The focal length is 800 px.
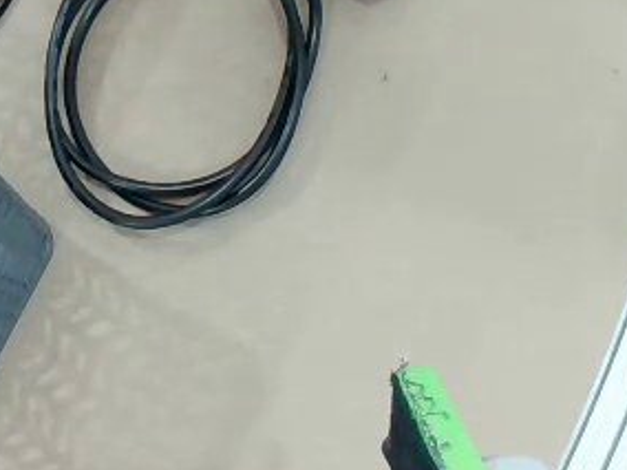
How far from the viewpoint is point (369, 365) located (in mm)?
383

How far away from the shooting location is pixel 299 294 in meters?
0.39

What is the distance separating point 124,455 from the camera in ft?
1.21

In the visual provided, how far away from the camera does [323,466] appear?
37.4 centimetres

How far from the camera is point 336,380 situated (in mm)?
381

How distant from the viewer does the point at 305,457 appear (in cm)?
37.4

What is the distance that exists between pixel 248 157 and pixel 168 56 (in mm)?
74

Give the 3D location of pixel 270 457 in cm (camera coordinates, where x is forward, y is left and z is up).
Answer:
(37.3, 1.8, -10.7)

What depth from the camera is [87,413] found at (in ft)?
1.22

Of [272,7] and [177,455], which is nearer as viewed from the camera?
[177,455]

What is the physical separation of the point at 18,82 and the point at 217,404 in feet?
0.65

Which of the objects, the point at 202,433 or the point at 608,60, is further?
the point at 608,60

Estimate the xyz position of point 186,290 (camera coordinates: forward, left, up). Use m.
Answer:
(0.383, 0.061, -0.027)

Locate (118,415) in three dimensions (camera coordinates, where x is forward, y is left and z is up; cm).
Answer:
(37.2, 9.2, -8.9)

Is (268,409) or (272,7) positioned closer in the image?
(268,409)

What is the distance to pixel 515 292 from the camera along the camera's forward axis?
392 mm

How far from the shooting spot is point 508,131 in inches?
15.94

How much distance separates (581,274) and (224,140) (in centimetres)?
19.5

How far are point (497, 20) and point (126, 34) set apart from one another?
19.9 centimetres

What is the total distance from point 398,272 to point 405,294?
11 millimetres

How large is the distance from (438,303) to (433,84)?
11.1 cm
